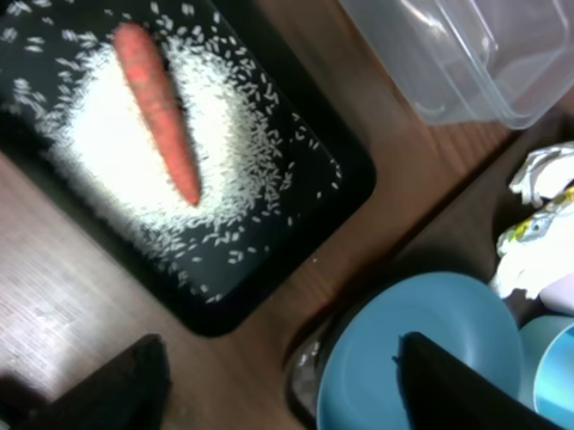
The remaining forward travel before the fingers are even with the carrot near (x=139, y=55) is 8.0 inches.
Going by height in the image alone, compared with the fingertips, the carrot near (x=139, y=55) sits higher.
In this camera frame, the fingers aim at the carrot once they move up.
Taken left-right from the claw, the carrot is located 3.6 inches left.
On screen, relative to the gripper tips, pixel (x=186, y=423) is lower.
